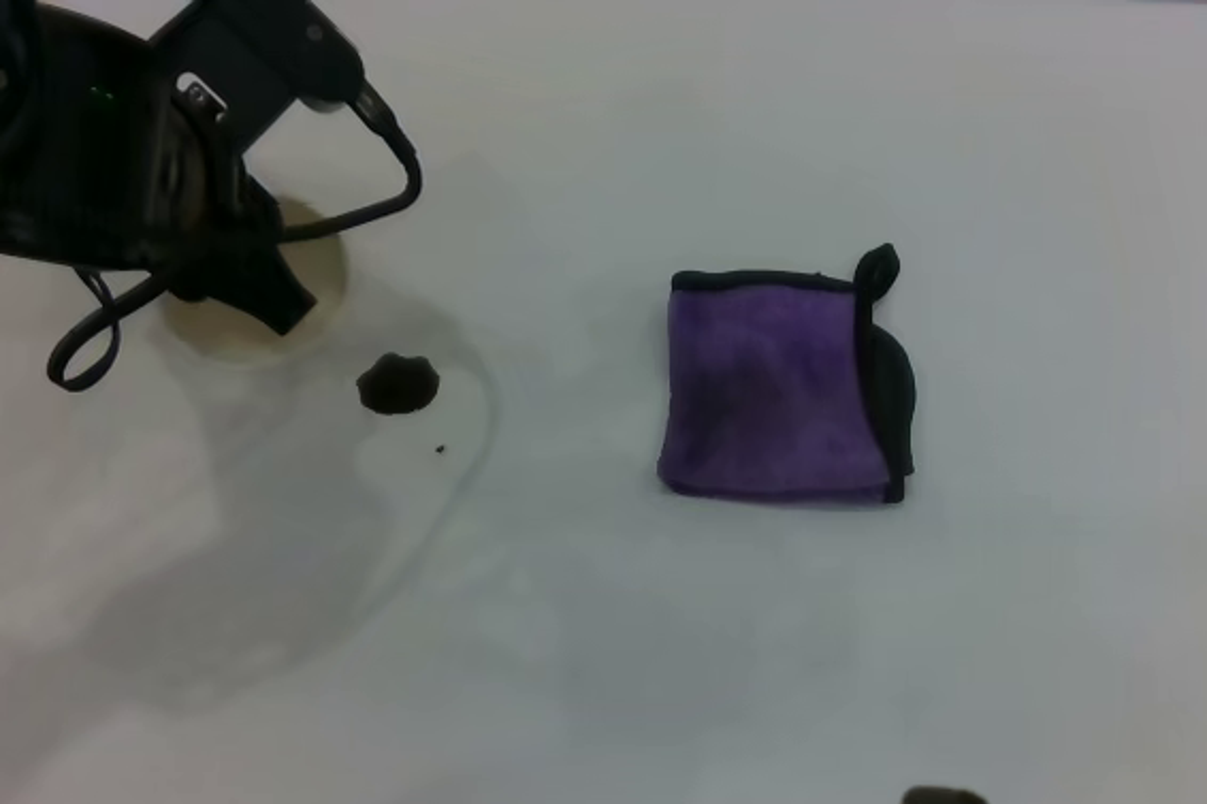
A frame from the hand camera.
(1) Determine the physical width of the stain at (399,384). I need it in millimetres. Roughly is fine. Answer in a sentence.
Solution: To fit around the stain at (399,384), the fingers should spread 38 mm.
(2) What's the camera depth reading for the stain at (399,384)? I need it in millimetres. Roughly is fine. Answer in a sentence.
Solution: The camera is separated from the stain at (399,384) by 609 mm.
